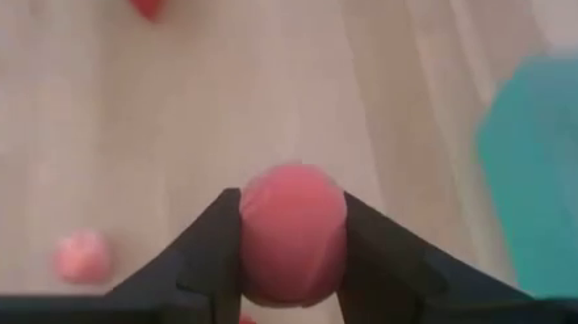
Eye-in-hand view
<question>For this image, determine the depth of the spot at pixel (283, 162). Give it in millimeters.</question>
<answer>291 mm</answer>
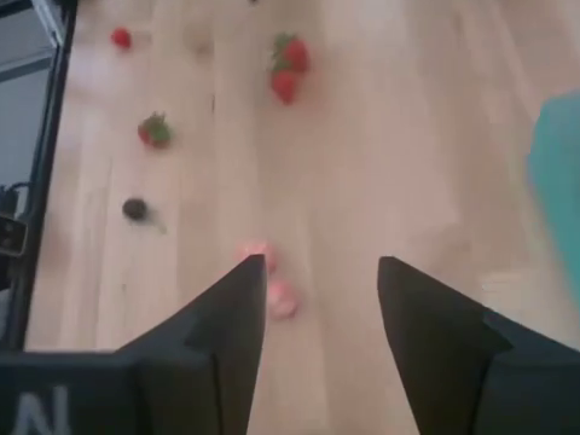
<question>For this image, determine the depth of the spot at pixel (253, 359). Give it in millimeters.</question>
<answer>85 mm</answer>
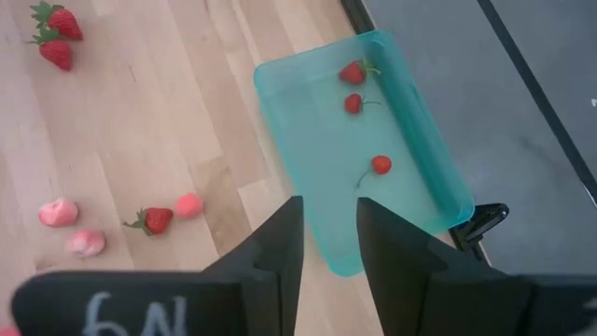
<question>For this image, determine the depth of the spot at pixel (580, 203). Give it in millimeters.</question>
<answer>1433 mm</answer>
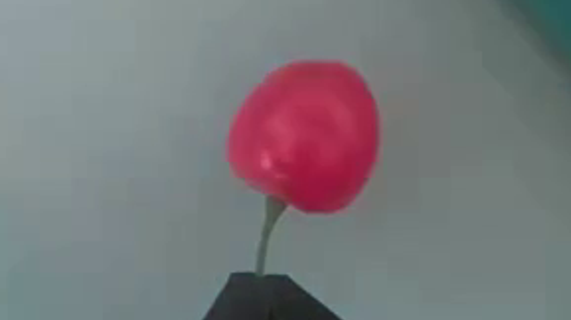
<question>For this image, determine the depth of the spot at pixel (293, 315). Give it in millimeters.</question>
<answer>89 mm</answer>
